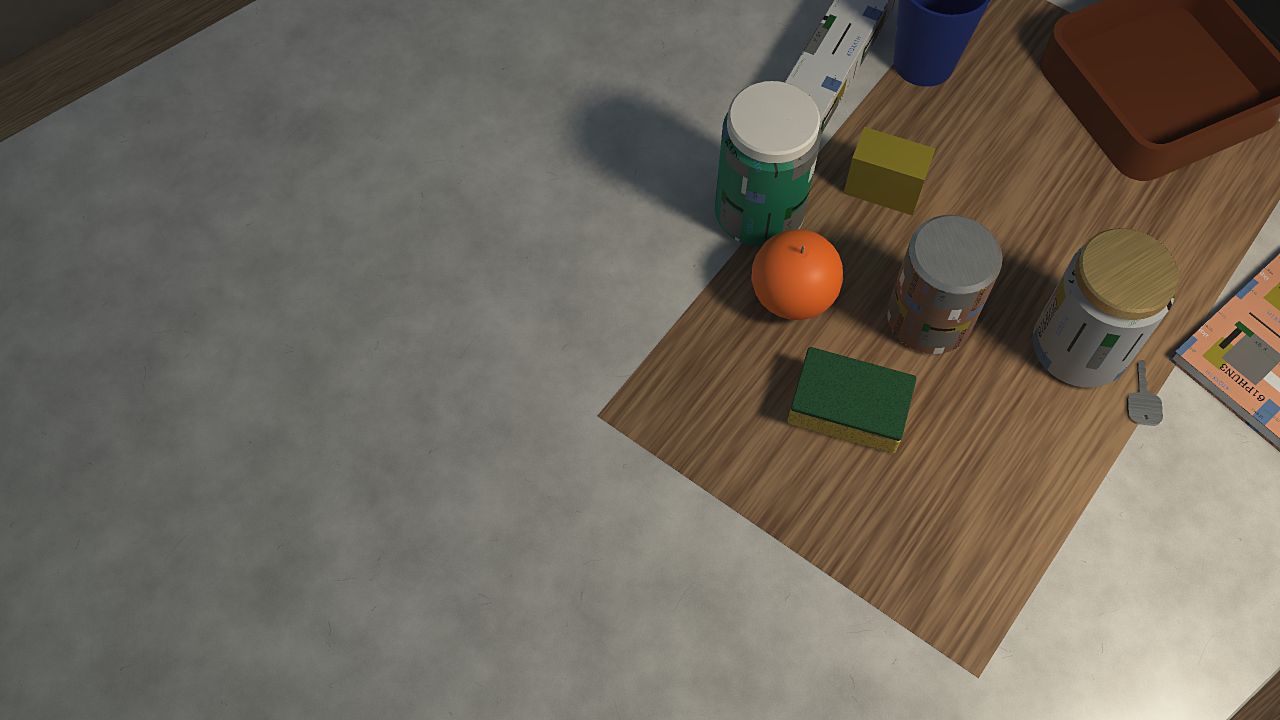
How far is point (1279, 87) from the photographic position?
1.232 m

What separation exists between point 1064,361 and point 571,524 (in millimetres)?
426

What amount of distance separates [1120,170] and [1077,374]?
0.237m

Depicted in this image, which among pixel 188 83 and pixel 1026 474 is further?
pixel 188 83

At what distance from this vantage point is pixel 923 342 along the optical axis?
3.644 ft

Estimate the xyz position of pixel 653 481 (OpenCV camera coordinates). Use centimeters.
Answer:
(1.1, 9.9, 107.5)

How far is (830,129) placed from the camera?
1239 millimetres

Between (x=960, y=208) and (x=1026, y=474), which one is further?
(x=960, y=208)

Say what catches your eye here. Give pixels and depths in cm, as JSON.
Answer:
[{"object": "block", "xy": [888, 170], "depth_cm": 115.3}, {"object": "can", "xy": [943, 283], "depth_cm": 103.4}]

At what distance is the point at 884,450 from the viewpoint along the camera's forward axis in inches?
42.70

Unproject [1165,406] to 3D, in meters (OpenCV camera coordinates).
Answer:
(0.440, 0.039, 1.109)

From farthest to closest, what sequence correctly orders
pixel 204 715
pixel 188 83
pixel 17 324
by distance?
pixel 188 83 → pixel 17 324 → pixel 204 715

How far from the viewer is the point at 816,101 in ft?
3.958

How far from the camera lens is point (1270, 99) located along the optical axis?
1.248 metres

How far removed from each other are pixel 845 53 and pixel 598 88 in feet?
0.768

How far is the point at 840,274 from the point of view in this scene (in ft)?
3.628

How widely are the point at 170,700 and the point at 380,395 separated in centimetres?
28.8

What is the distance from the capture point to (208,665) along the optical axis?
100.3 cm
